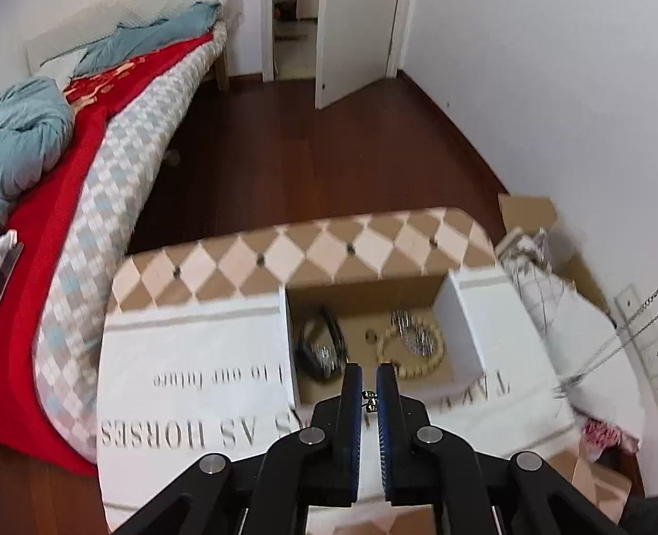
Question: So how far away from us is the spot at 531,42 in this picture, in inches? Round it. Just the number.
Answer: 30

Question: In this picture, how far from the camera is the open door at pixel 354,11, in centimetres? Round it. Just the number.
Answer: 133

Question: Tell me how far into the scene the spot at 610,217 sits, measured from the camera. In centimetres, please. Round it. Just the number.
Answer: 63

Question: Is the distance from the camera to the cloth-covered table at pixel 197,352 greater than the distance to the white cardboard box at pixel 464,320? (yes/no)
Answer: yes

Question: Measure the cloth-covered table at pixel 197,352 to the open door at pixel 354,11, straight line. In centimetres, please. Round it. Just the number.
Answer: 179

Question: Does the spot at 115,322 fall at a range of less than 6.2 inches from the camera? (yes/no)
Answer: no

